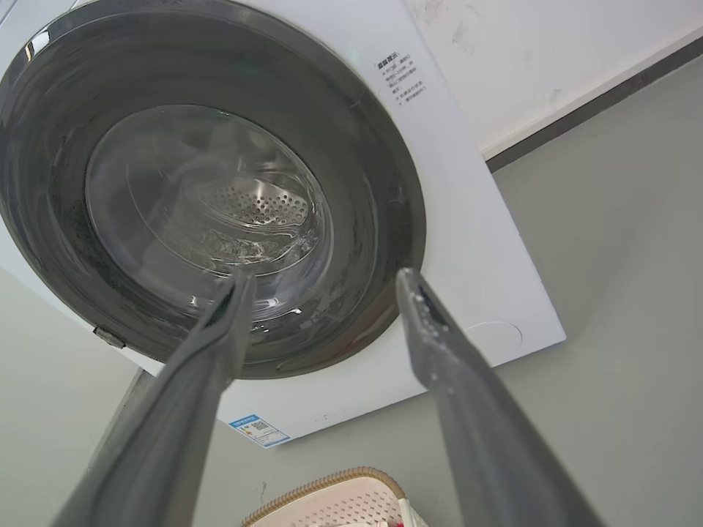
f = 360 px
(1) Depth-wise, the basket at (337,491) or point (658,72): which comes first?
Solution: The basket at (337,491)
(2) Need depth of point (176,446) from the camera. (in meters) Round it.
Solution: ~0.06 m
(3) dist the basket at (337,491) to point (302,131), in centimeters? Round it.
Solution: ~46 cm
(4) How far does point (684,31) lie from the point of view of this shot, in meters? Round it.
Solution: ~0.83 m
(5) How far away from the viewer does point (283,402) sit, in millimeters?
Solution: ~656 mm
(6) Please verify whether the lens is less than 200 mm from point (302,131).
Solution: No
